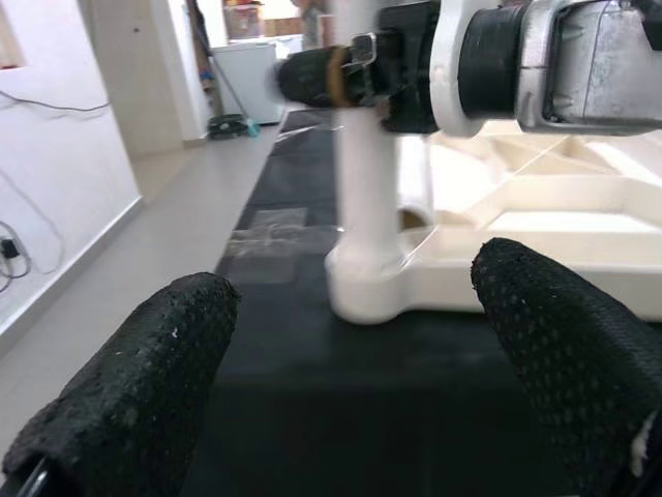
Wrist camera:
Out of pixel <615, 19> and pixel <397, 266>, closest to the camera is pixel <615, 19>.
The real-world distance between pixel <384, 346> and pixel <468, 186> is approximately 225 mm.
Pixel <291, 407> lies at roughly 228 mm from the camera.
